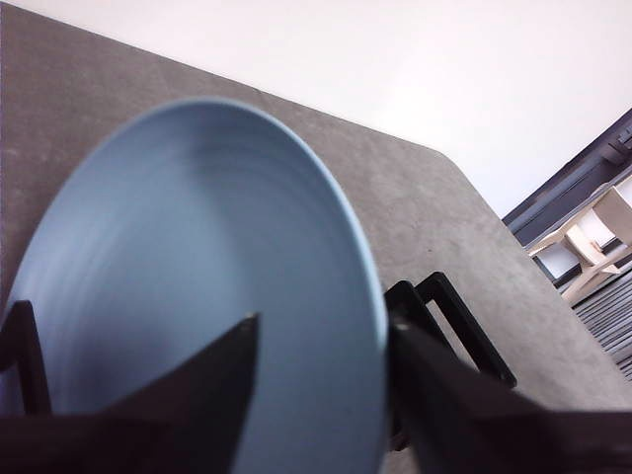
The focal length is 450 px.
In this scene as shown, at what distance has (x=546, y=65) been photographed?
917mm

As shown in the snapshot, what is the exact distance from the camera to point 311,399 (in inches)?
5.98

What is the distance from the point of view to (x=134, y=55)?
0.505 metres

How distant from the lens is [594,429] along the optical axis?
55mm

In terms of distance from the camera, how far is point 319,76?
26.51 inches

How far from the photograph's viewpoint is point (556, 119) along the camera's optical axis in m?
1.134

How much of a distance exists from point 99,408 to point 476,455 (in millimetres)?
191

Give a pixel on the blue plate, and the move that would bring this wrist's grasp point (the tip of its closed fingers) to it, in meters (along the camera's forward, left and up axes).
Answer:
(198, 297), offset (0.069, 0.056, 0.000)

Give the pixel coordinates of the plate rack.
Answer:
(444, 316)

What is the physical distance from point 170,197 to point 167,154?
20 millimetres

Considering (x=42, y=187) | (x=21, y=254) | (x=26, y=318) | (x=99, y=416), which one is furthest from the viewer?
(x=42, y=187)

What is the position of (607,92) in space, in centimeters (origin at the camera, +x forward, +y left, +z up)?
(114.0, -72.0, 36.9)

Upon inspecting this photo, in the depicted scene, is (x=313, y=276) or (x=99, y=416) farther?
(x=313, y=276)

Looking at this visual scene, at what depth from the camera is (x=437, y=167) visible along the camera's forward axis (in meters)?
0.917

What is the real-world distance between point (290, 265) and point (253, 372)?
0.058 meters

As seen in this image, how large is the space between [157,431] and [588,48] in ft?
3.679

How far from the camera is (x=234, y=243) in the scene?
0.648 feet

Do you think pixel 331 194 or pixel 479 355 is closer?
pixel 331 194

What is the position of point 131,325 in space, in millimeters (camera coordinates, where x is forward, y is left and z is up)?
(214, 91, -42)
